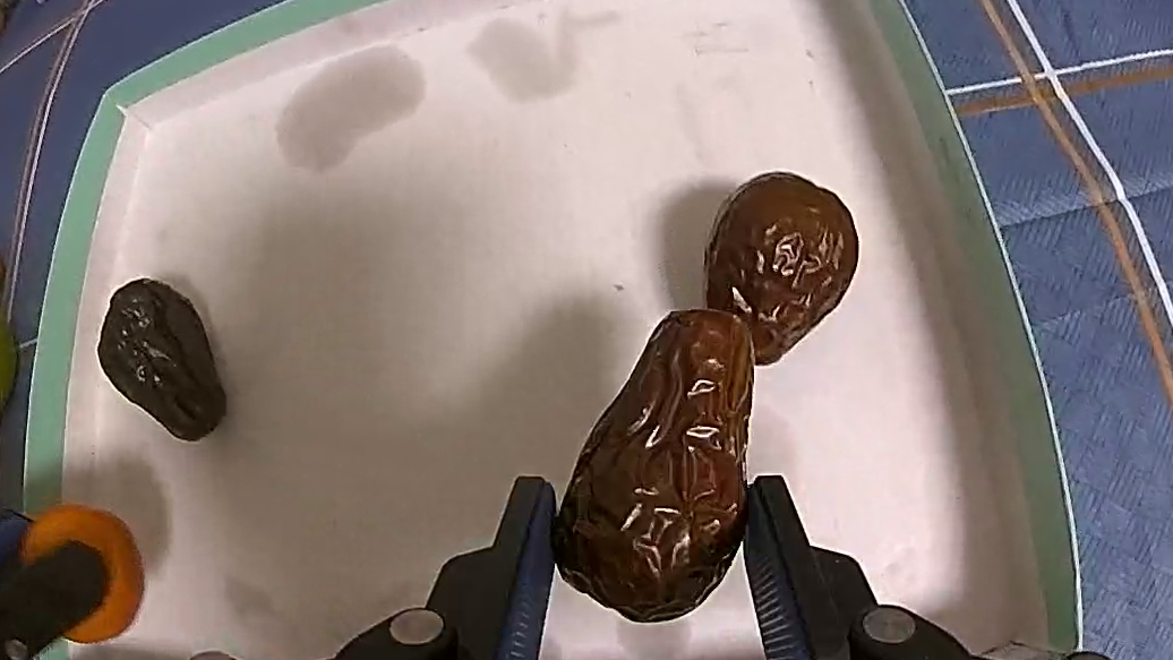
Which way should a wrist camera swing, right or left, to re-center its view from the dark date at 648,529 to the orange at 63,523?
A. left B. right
A
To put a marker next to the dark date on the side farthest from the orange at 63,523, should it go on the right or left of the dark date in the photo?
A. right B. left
A
